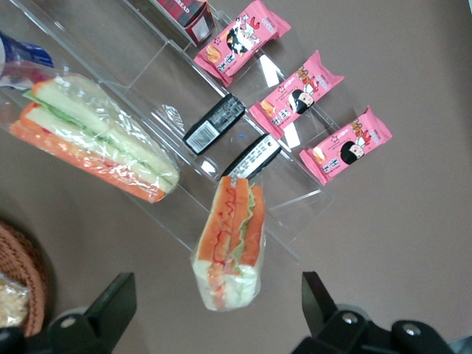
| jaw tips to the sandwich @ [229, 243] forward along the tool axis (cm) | 6.5 |
